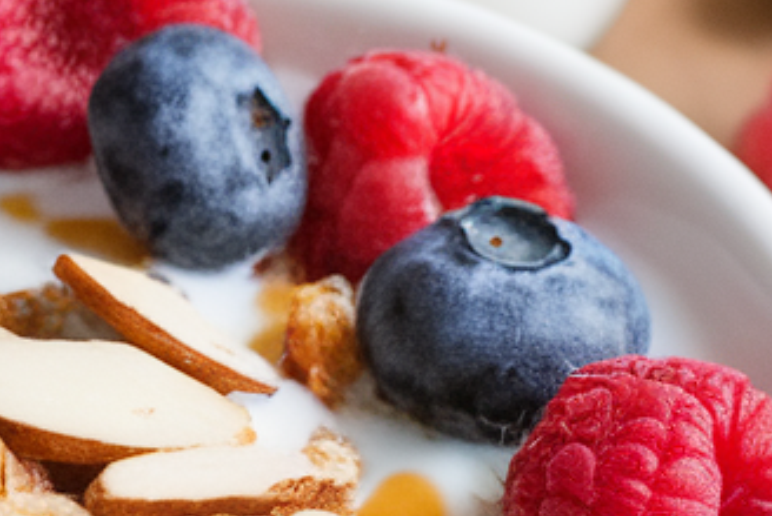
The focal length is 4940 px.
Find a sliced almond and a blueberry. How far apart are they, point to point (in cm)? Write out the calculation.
Sliced almond: pixel (92, 399), depth ≈ 36.7 cm
Blueberry: pixel (493, 316), depth ≈ 37.1 cm
Gap in the image plane ≈ 3.1 cm
Depth gap = 37.1 - 36.7 = 0.4 cm
Distance = sqrt(gap in the image plane^2 + depth gap^2) = sqrt(3.1^2 + 0.4^2) = 3.1 cm
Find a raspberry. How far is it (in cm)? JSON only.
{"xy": [52, 12], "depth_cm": 40.2}
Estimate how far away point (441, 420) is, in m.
0.375
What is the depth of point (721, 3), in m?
0.475
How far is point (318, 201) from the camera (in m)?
0.397
